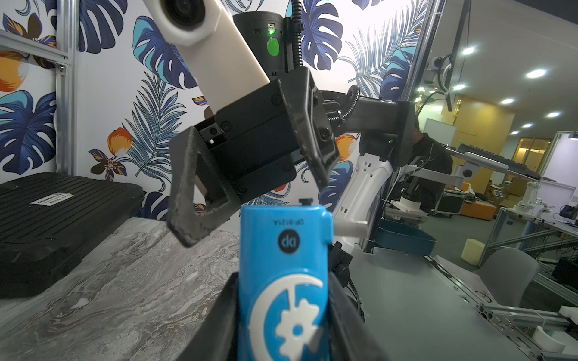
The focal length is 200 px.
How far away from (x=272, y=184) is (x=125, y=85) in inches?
27.00

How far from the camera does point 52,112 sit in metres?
0.571

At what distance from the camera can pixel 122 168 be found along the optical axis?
644 millimetres

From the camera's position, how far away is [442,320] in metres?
0.477

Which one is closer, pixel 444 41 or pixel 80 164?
pixel 444 41

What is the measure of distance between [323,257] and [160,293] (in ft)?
1.491

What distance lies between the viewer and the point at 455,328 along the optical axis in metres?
0.461

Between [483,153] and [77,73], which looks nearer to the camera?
[483,153]

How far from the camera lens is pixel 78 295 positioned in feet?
1.154

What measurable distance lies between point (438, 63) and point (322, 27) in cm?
35.2

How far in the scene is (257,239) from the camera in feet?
0.231

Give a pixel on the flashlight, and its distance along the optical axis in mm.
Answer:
[282,266], 68 mm

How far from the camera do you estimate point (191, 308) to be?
38.0 centimetres

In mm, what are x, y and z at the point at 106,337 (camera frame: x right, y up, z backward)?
(-268, -236, -304)

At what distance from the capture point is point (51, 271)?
0.340 meters

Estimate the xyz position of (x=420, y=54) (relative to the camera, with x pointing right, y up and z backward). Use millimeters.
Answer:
(403, 321, -598)

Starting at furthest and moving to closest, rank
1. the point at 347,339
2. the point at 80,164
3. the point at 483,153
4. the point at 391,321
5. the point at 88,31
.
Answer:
1. the point at 80,164
2. the point at 88,31
3. the point at 483,153
4. the point at 391,321
5. the point at 347,339

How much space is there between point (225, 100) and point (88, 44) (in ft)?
2.388
